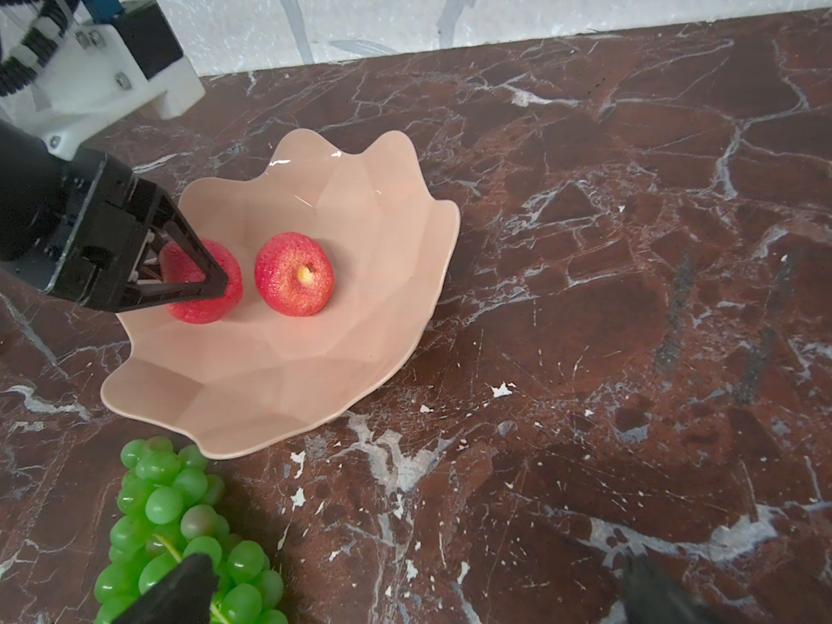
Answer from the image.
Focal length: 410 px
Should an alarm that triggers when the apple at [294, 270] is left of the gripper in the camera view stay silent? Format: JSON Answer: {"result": "no"}
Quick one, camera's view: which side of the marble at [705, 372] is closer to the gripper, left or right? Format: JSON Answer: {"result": "left"}
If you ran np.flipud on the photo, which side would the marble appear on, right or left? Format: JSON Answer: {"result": "right"}
